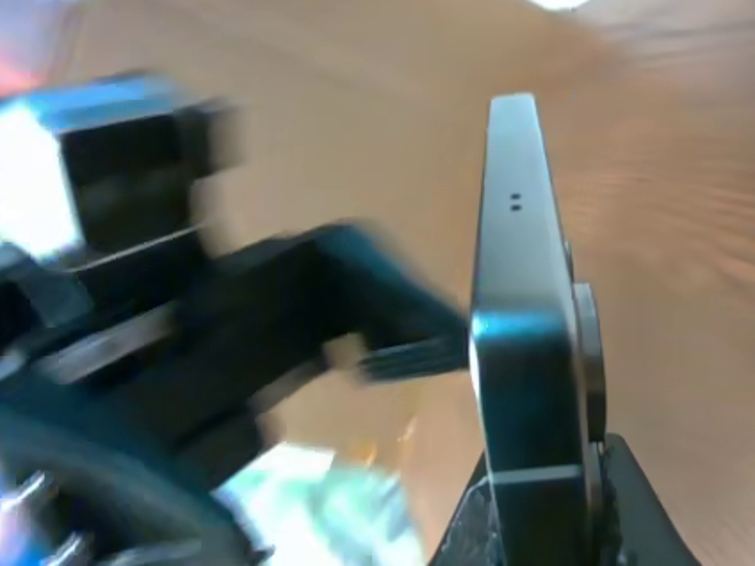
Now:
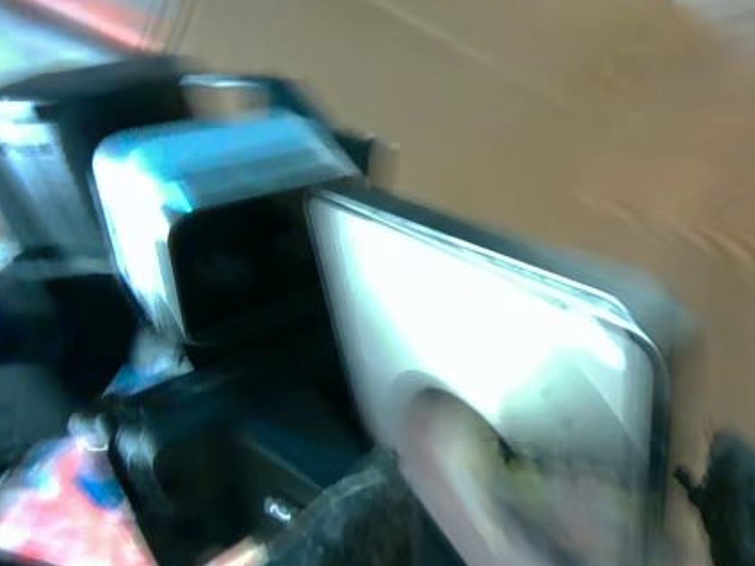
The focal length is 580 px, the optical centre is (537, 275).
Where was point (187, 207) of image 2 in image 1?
moved
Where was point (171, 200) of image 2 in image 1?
moved
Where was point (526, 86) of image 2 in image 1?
[429, 107]
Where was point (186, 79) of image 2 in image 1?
moved
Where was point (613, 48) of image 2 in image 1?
[513, 65]
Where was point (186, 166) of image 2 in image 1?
moved
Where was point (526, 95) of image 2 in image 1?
[430, 116]
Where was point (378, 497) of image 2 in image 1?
on the gripper
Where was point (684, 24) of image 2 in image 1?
[576, 36]
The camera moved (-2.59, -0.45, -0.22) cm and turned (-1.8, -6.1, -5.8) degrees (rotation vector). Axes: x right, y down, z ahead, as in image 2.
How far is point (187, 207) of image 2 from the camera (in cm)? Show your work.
Match in image 1: it moved, so can't triangulate
Depth ≈ 10.8 cm
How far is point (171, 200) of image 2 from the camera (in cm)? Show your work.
Match in image 1: it moved, so can't triangulate
Depth ≈ 10.6 cm
